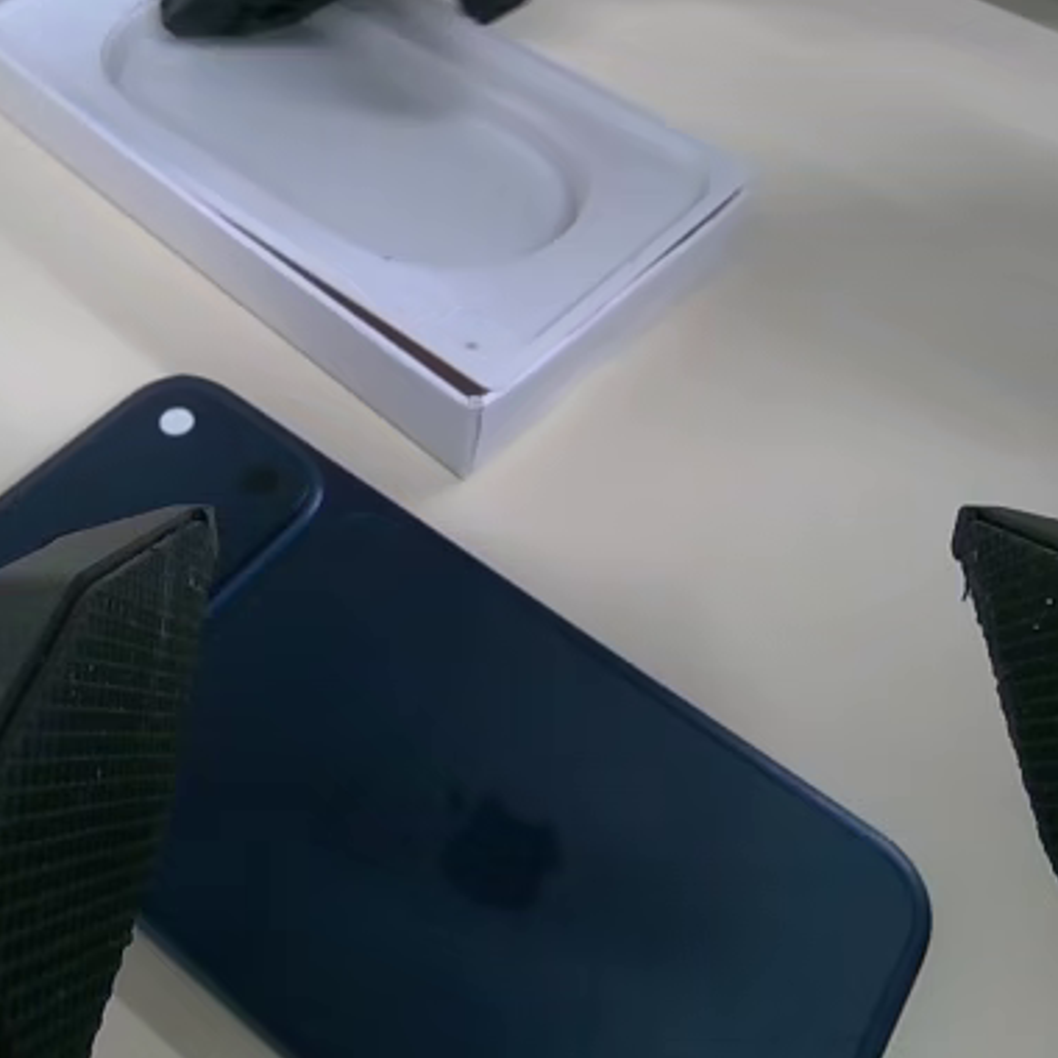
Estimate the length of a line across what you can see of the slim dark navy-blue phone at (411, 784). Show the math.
Real span ≈ 7.5 cm
Edge pixels: (251, 1020), (536, 602)
Span in pixels = √((536 − 251)² + (1020 − 602)²) = 506 px
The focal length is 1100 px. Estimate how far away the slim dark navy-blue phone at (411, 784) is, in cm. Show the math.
Depth = focal length × real span ÷ span in pixels = 1100 × 7.5 ÷ 506 = 16.3 cm
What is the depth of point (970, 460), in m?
0.221
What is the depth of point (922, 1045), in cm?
15.8
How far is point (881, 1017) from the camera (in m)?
0.152
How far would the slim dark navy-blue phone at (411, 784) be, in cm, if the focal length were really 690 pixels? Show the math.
Depth = focal length × real span ÷ span in pixels = 690 × 7.5 ÷ 506 = 10.2 cm
